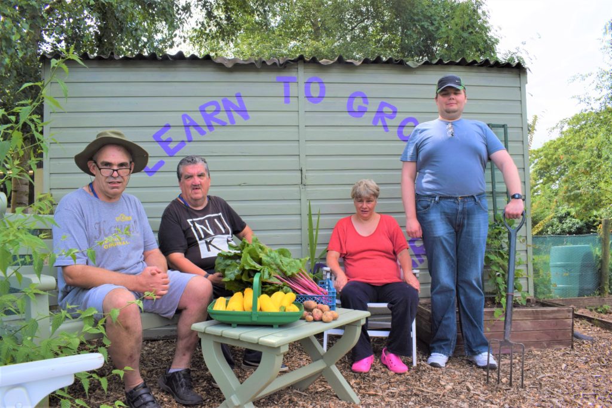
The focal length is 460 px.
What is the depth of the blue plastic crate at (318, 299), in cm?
274.4
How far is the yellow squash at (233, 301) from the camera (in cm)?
240.0
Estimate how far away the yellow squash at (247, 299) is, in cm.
238.3
